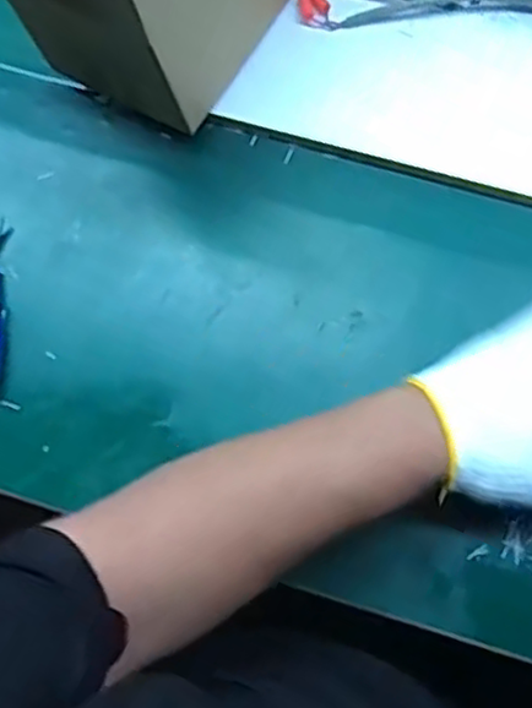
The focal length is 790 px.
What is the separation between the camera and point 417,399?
45.0cm

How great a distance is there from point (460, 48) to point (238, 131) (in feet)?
0.60

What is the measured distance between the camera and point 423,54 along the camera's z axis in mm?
604

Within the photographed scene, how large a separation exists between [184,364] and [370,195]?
0.18 m

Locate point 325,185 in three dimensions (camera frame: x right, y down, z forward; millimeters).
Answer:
(44, -122, 574)

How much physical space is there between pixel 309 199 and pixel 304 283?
65mm

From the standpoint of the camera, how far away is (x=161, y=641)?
1.339ft

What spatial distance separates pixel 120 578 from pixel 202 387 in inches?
6.78

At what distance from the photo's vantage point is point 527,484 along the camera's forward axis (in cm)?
44.3

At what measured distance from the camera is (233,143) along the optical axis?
0.60 metres

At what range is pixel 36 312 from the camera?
22.90 inches

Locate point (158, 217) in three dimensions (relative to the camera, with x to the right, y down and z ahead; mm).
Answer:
(-75, -99, 590)

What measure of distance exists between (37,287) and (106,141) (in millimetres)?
122

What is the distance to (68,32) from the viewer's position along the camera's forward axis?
540mm

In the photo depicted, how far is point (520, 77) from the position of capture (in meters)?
0.59

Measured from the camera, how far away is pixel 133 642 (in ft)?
1.31

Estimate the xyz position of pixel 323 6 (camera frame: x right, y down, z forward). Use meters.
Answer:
(0.044, -0.261, 0.596)

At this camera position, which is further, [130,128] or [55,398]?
[130,128]

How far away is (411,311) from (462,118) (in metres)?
0.19

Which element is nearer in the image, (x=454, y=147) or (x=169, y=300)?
(x=169, y=300)

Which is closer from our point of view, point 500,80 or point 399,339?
point 399,339
